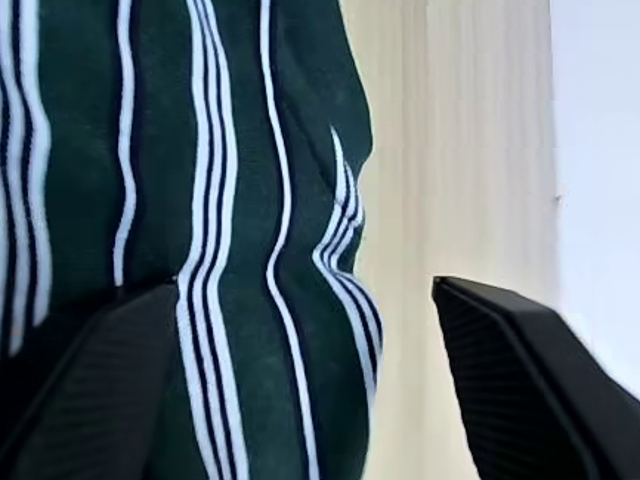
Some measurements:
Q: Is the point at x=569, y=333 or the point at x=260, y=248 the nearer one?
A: The point at x=569, y=333 is nearer the lens.
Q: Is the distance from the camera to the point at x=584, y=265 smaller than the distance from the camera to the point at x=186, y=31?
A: No.
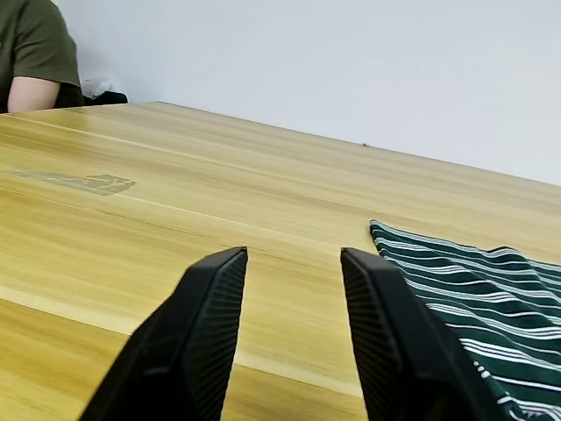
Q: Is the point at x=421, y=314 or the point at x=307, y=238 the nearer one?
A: The point at x=421, y=314 is nearer the lens.
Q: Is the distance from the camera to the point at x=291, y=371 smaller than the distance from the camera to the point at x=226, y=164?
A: Yes.
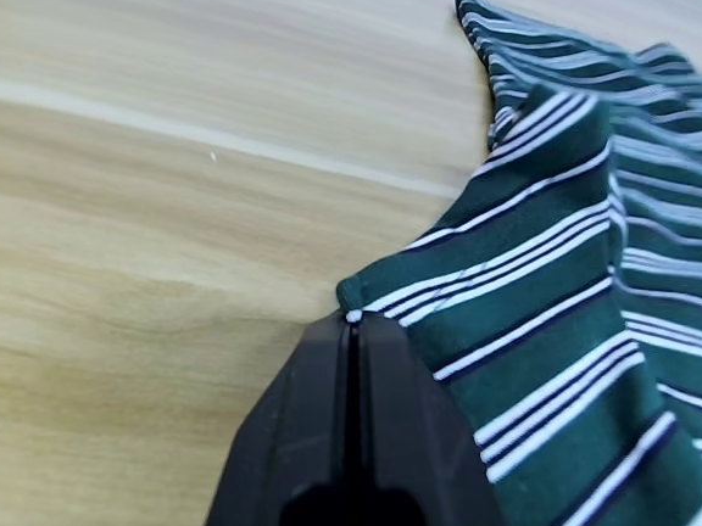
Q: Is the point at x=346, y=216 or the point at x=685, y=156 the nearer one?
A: The point at x=346, y=216 is nearer the lens.
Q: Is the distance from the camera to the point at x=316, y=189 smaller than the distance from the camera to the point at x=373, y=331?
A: No.
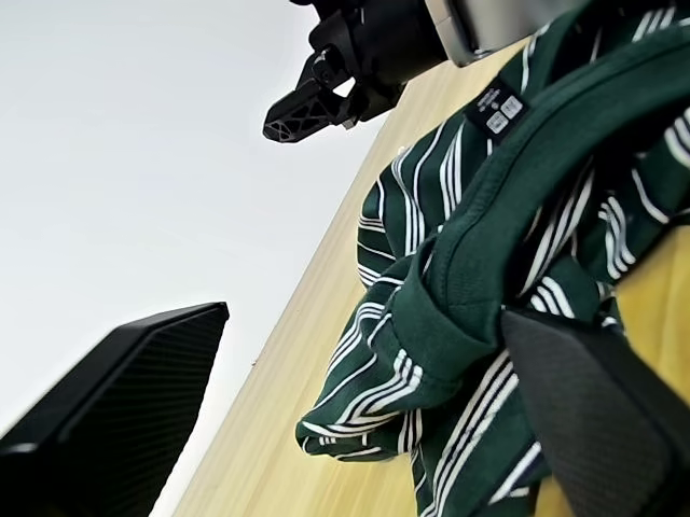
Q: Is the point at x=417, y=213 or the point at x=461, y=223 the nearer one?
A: The point at x=461, y=223 is nearer the lens.
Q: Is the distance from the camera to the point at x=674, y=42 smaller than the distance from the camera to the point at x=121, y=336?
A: No.
